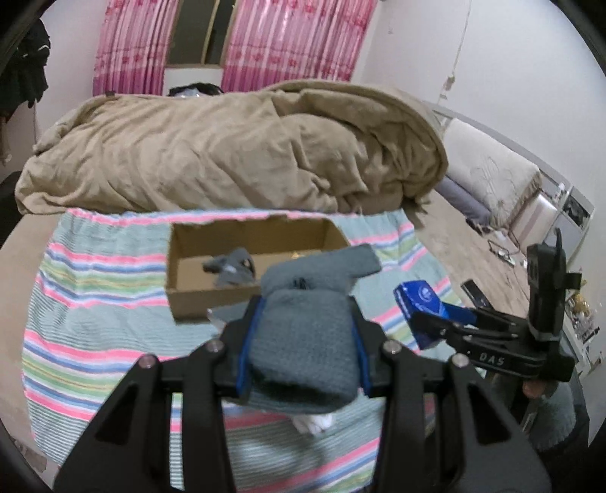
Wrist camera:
1. Estimate the distance that separates the pink curtains located at (265, 47) and the spot at pixel (125, 112). Answer in cm. Tell me briefly.
229.7 centimetres
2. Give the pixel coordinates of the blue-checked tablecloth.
I can't find the blue-checked tablecloth in this picture.
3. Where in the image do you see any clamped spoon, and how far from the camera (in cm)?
No clamped spoon in view, so I can't say.
